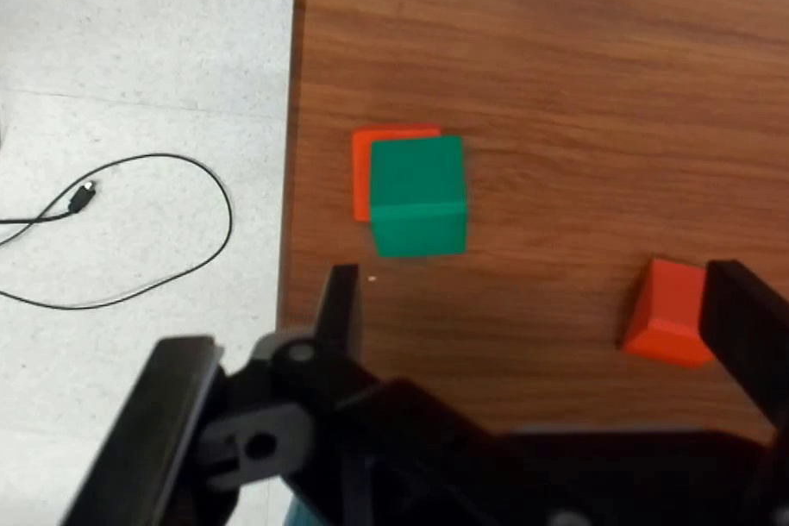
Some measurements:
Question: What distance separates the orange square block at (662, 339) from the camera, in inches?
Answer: About 9.0 in from the camera.

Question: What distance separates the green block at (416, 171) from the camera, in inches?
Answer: About 7.8 in from the camera.

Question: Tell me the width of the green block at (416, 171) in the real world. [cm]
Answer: It measures about 2.9 cm.

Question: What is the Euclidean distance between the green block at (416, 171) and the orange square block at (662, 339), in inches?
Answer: They're about 4.3 in apart.

